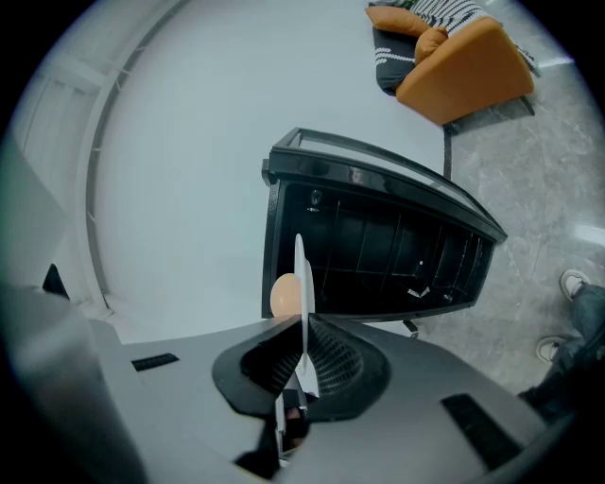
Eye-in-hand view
1. I'm checking: the point at 346,270 further than 40cm from the camera? Write 1 for yes and 0 for no.
1
2. Depth check: which is nearer the camera, the point at 367,173 or the point at 226,198?
the point at 367,173
3. how about the point at 267,115, is it farther than 100cm from the camera
Write 1 for yes and 0 for no.
0
4. Estimate depth: the point at 197,163. I need it in centimeters.
65.2cm
5. Q: distance between the point at 267,115 and the point at 197,163? I need it in centimeters.
47.9cm
6. Checking: how far is the point at 406,144 from my camera right now? I need it in centimeters.
68.0cm
7. Let me check the distance from the point at 346,270 to the point at 367,173. I need it in centimeters.
51.9cm
